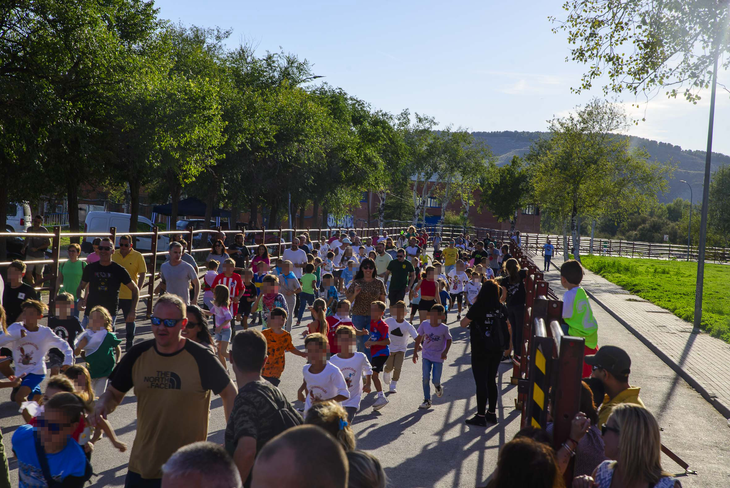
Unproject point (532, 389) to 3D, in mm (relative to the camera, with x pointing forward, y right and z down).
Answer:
(4641, 1206, 1048)

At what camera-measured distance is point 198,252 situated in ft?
83.3

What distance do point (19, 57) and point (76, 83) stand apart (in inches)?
130

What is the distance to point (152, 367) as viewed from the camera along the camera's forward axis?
13.0ft

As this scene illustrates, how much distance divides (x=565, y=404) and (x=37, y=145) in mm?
19050

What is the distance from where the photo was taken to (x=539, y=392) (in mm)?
4262

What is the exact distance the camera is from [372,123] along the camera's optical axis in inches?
2517

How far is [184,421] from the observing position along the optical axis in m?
3.95

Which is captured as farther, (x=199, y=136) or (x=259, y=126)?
(x=259, y=126)

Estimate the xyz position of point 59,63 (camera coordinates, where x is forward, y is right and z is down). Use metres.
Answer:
(19.17, -9.10, -5.38)

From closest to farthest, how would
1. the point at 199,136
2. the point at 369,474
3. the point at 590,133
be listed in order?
1. the point at 369,474
2. the point at 199,136
3. the point at 590,133

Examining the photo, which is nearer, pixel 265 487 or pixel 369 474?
pixel 265 487

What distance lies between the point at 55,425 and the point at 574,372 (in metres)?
2.99

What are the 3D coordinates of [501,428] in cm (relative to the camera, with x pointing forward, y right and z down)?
(811, 172, 232)

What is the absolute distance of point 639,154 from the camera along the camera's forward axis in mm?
49656

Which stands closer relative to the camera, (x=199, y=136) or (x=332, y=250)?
(x=332, y=250)

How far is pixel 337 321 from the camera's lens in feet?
29.4

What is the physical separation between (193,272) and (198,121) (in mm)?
16254

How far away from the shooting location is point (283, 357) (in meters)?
7.30

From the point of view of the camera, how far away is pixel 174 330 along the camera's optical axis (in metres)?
4.00

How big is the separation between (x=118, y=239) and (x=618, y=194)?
108 ft

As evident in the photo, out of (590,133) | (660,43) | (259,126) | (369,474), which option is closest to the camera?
(369,474)

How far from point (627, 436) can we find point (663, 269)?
4293 cm
